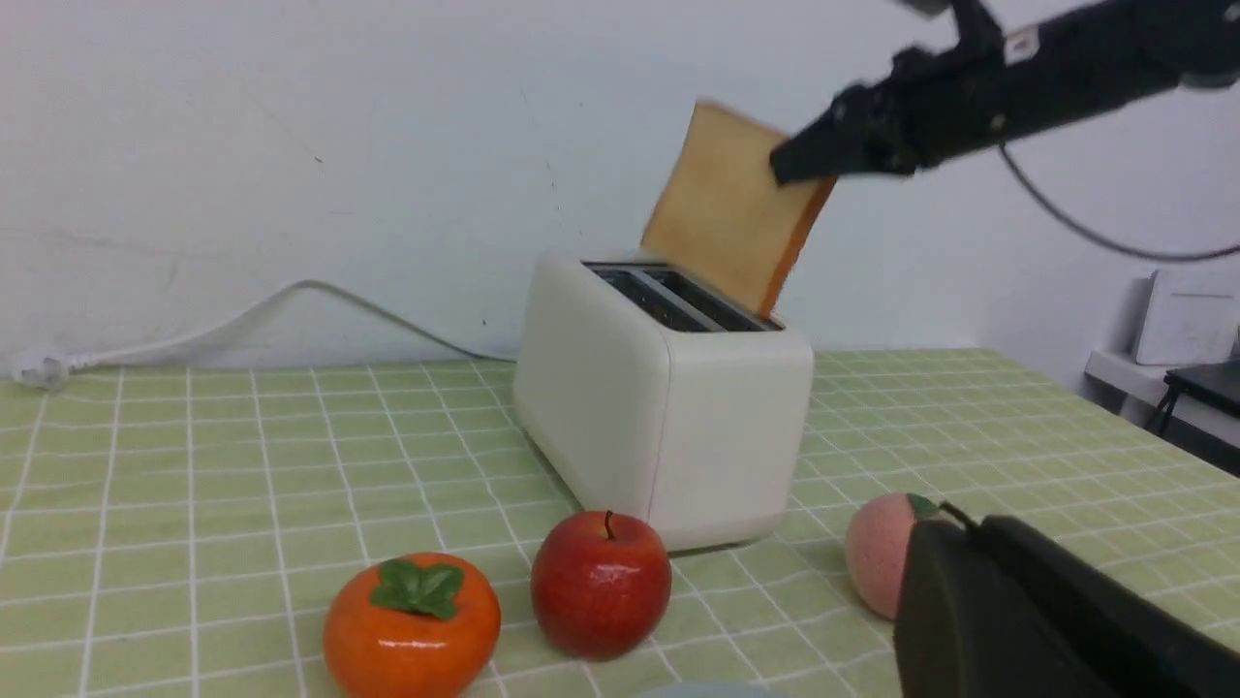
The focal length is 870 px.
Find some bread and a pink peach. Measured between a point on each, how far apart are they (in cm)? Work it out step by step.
Bread: pixel (729, 224), depth ≈ 59.4 cm
Pink peach: pixel (880, 526), depth ≈ 55.2 cm
Difference in the image plane ≈ 21.7 cm
Depth difference = 59.4 - 55.2 = 4.2 cm
Straight-line distance = √(difference in the image plane² + depth difference²) = √(21.7² + 4.2²) = 22.1 cm
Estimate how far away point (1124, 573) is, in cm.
67.7
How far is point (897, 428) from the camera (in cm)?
86.8
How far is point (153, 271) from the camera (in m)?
0.703
